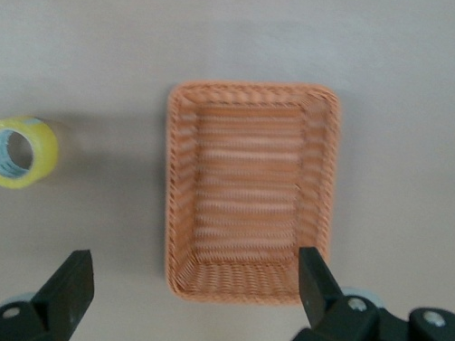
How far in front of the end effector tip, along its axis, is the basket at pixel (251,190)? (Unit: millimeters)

404 mm in the pointing direction.

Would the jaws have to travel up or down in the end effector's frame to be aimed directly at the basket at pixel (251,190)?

The gripper should go down.

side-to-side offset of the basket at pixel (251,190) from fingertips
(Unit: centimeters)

It comes to 6.7 cm right.

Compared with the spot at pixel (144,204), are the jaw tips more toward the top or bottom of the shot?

The jaw tips are closer to the bottom edge than the spot at pixel (144,204).

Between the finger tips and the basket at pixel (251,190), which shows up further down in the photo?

The finger tips are further down in the photo.

